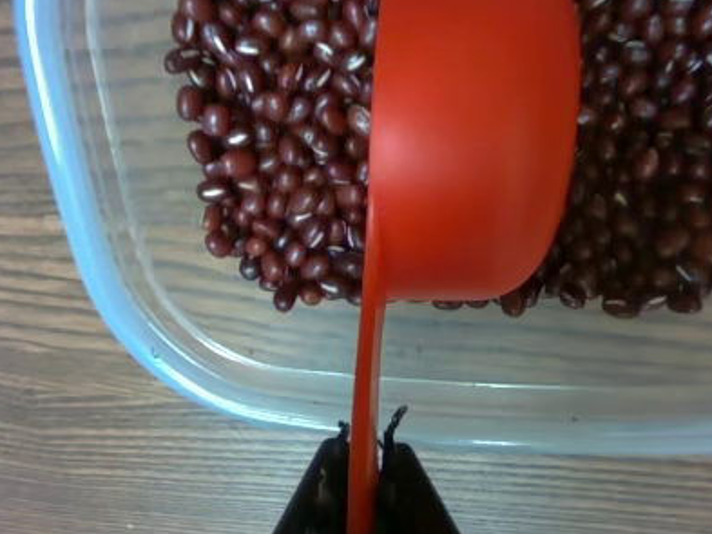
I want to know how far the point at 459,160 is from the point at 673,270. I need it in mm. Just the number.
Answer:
73
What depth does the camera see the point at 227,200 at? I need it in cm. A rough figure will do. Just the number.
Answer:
14
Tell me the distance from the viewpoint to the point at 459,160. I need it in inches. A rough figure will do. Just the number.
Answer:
3
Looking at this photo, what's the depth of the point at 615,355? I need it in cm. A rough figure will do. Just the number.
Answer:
18
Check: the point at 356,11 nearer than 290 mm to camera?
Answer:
yes
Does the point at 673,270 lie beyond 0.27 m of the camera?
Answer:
no
